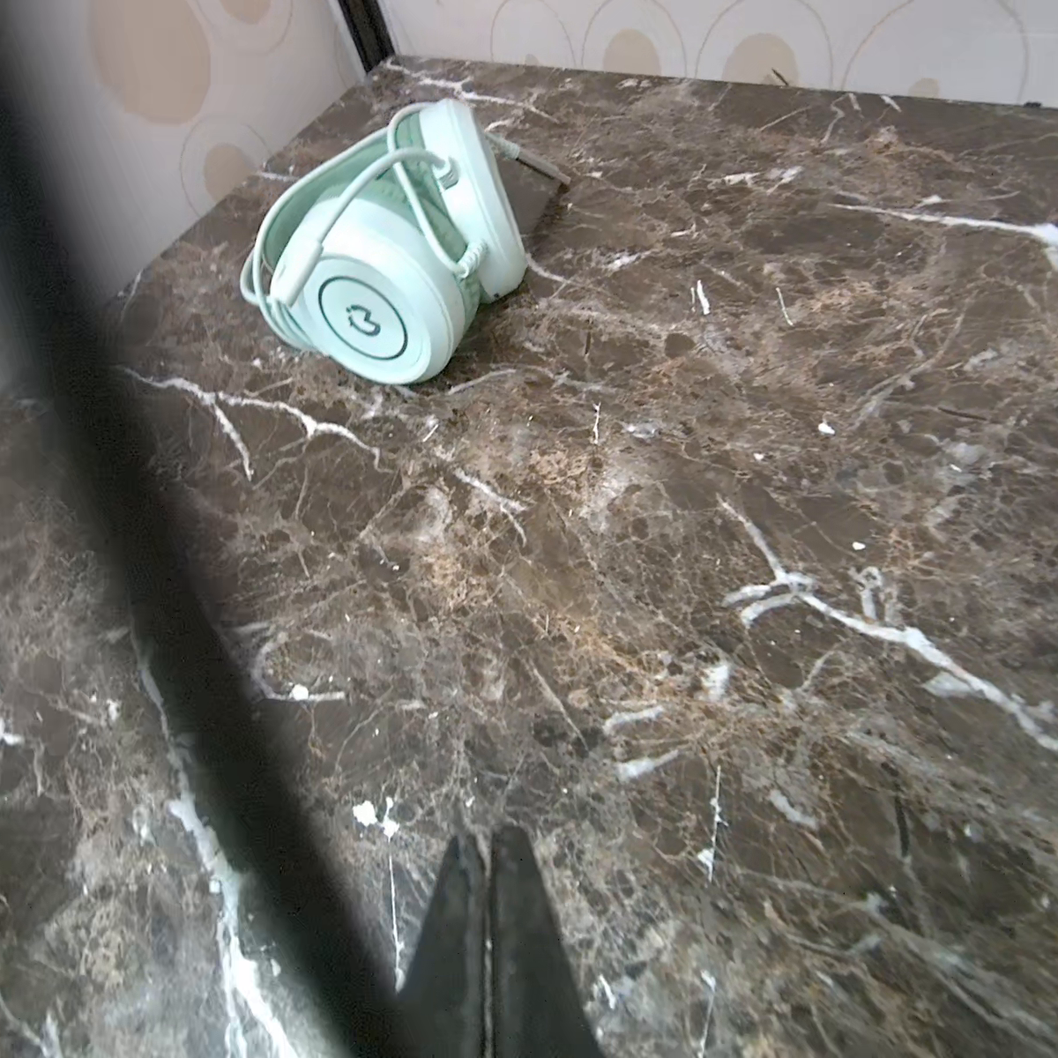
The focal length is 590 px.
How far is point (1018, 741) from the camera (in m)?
0.192
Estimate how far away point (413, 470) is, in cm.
32.4
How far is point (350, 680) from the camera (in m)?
0.272
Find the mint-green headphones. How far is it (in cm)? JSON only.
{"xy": [386, 276], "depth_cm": 28.6}
